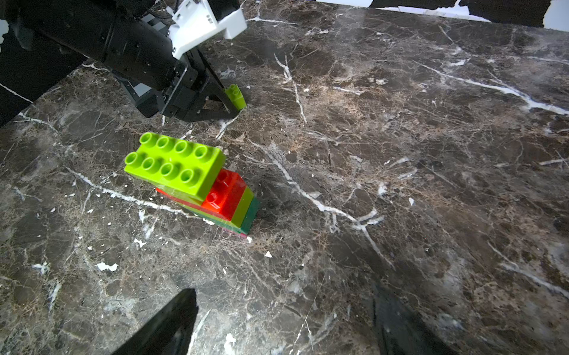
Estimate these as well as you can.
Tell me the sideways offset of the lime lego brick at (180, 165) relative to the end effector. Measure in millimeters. 65 mm to the left
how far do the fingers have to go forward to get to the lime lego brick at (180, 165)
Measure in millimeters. About 54 mm
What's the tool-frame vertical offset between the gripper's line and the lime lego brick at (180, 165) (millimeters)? 40 mm up
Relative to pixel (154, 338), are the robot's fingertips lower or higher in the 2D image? Higher
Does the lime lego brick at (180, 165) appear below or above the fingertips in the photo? Above
